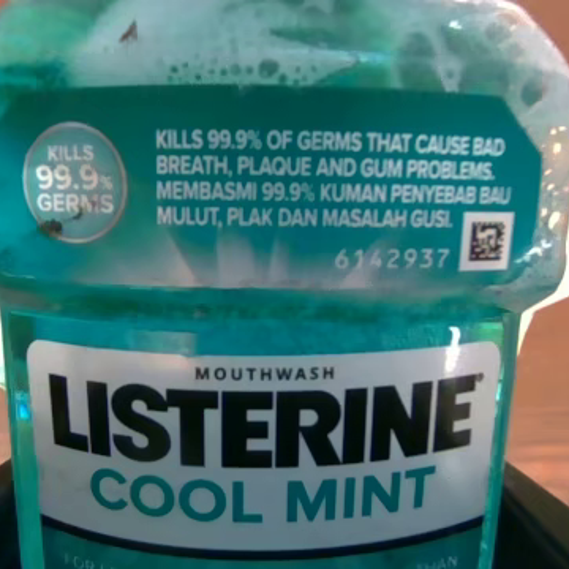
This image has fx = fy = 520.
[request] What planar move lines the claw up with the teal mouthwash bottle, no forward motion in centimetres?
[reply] 0.4 cm right, then 5.9 cm up
